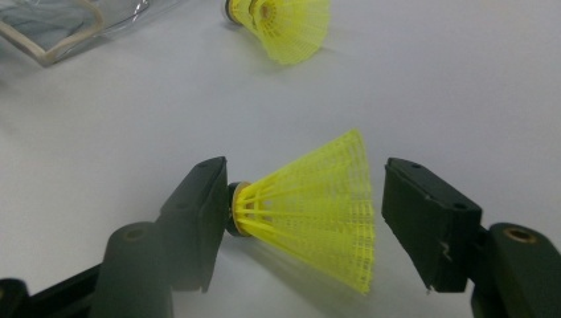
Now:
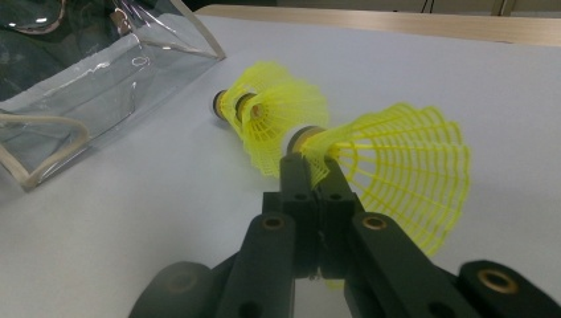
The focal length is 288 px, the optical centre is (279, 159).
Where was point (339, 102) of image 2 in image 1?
[340, 19]
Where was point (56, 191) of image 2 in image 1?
[74, 68]
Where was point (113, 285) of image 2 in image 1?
[138, 132]
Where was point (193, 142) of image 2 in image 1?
[206, 39]
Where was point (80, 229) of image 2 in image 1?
[102, 96]
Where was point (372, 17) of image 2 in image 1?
out of view
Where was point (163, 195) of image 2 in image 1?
[179, 75]
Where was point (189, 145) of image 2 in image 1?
[202, 41]
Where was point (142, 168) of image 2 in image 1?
[157, 56]
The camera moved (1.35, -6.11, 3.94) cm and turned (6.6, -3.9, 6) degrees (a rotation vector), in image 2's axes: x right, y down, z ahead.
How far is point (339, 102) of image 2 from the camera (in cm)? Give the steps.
Match in image 1: (340, 19)
Lens distortion: small
Without the rotation = (340, 19) rotated by (-6.6, 3.9, -6) degrees = (344, 50)
Parallax in y = 50 − 102 = -52 px
Pixels from centre = 50 − 159 = -109 px
Depth = (focal length × move down − pixels from centre × move ahead) ÷ parallax = (288 × (-6.11) − (-109) × 3.94) ÷ (-52) = (-1759.68 − (-429.46)) ÷ (-52) = -1330.22 ÷ (-52) = 25.6 cm
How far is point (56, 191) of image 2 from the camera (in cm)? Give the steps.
Match in image 1: (74, 68)
Lens distortion: small
Without the rotation = (74, 68) rotated by (-6.6, 3.9, -6) degrees = (101, 126)
Parallax in y = 126 − 191 = -65 px
Pixels from centre = 126 − 159 = -33 px
Depth = (focal length × move down − pixels from centre × move ahead) ÷ parallax = (288 × (-6.11) − (-33) × 3.94) ÷ (-65) = (-1759.68 − (-130.02)) ÷ (-65) = -1629.66 ÷ (-65) = 25.1 cm
